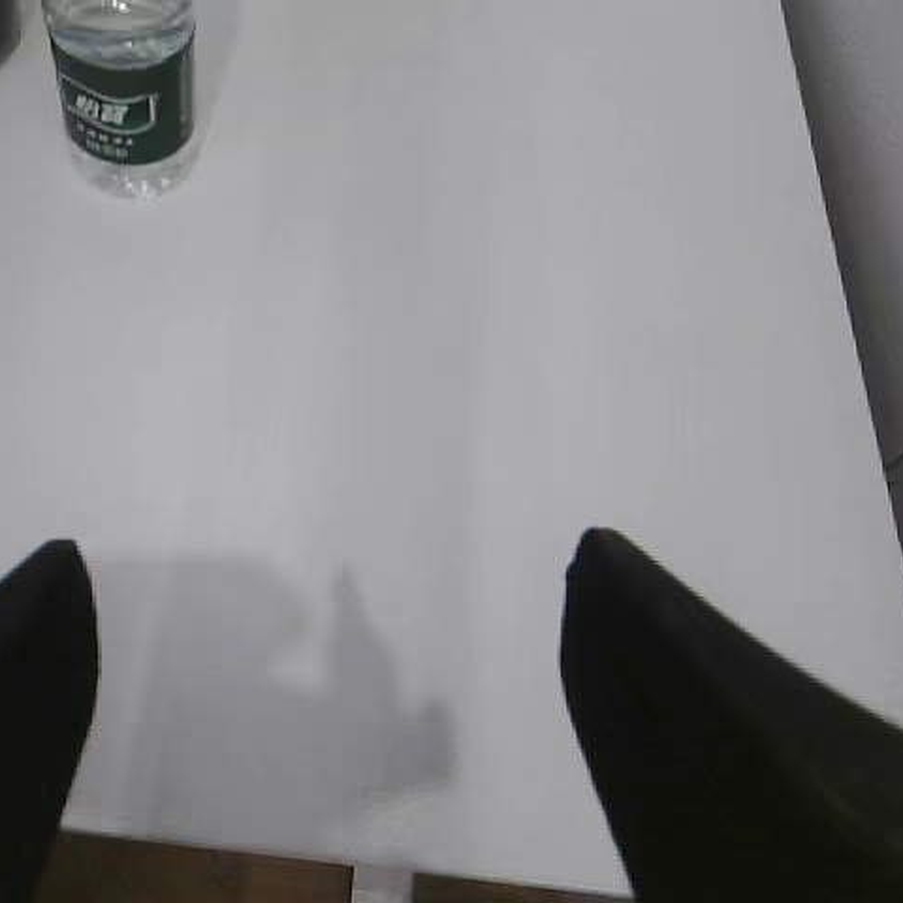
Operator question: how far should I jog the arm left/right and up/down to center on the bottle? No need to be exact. 3 inches to the left and 2 inches up
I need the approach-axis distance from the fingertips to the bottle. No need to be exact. 10 inches
